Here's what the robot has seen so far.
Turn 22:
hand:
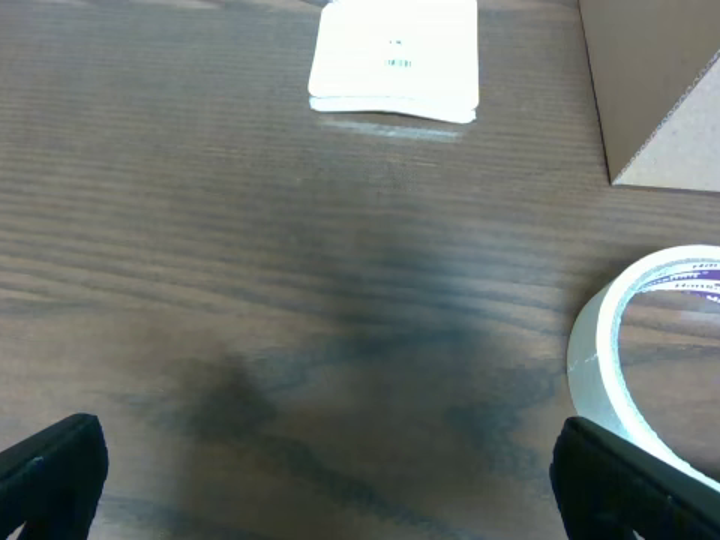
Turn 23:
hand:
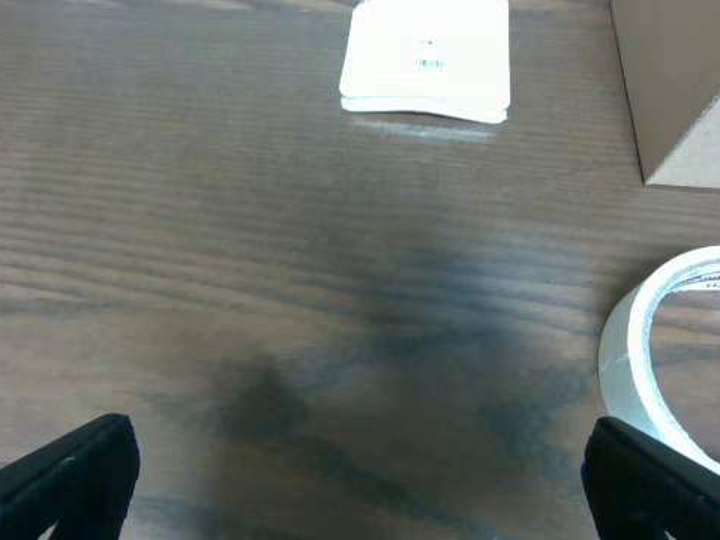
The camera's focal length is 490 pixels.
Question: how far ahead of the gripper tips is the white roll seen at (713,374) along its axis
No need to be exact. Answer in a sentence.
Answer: For the fingertips to be even with the white roll seen at (713,374), the arm must advance 7 cm.

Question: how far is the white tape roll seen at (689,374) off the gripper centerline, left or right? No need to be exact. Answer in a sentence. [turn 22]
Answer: For the fingers to line up with the white tape roll seen at (689,374), the hand should shift 13 cm right.

